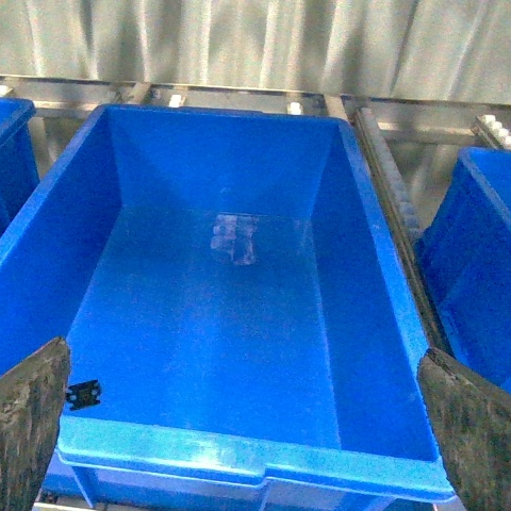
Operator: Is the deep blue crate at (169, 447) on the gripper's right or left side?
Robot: left
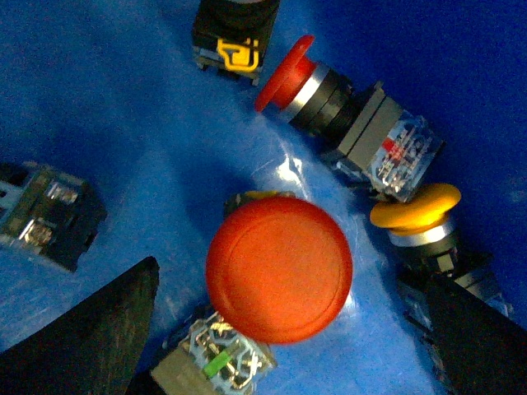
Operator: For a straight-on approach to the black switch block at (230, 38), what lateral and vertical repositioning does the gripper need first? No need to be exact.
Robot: left by 0.02 m / up by 0.06 m
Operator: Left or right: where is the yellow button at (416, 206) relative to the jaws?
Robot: right
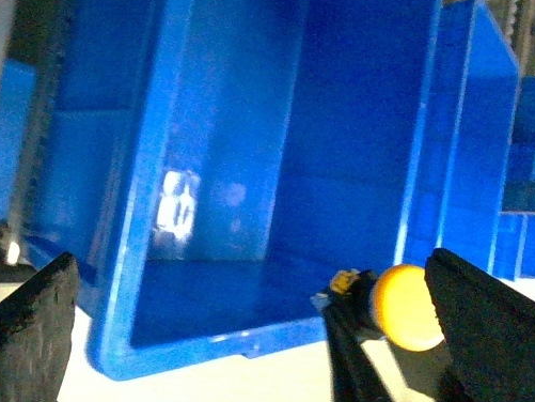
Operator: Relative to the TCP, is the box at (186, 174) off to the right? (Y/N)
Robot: N
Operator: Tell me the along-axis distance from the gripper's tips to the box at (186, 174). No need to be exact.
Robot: 0.32 m
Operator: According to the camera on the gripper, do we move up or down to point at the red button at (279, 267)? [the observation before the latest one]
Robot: up
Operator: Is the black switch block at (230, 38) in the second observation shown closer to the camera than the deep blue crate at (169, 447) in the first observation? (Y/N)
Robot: Y
